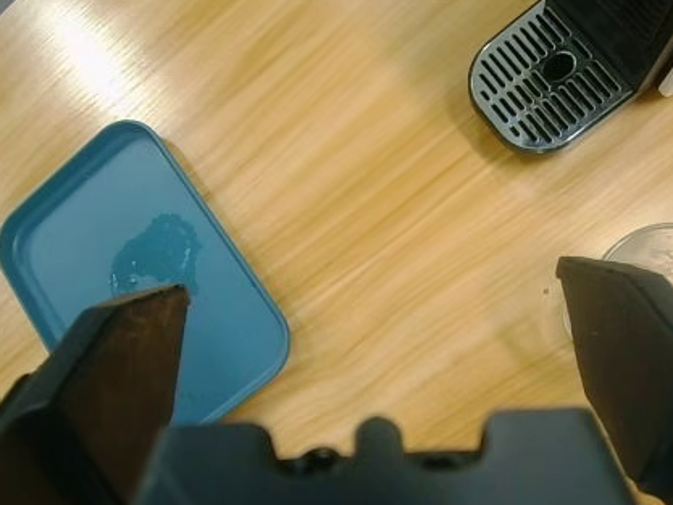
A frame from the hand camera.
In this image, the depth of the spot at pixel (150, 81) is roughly 16 in.
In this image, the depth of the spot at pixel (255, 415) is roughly 14 in.
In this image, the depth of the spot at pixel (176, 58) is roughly 16 in.
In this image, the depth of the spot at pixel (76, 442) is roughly 3 in.
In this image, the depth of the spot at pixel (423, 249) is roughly 13 in.
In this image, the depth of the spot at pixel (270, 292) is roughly 14 in.
